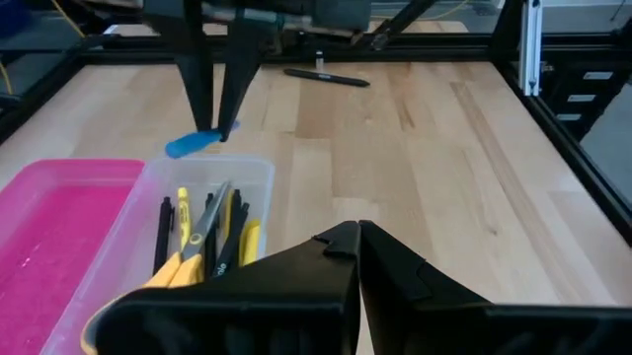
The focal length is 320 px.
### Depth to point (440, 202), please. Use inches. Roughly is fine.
Roughly 13 in

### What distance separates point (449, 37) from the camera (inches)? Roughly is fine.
Roughly 22 in

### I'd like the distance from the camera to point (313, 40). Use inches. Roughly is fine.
Roughly 21 in

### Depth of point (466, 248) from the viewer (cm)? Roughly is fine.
Roughly 30 cm

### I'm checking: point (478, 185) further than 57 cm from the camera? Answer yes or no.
No

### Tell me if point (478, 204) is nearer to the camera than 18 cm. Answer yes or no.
No

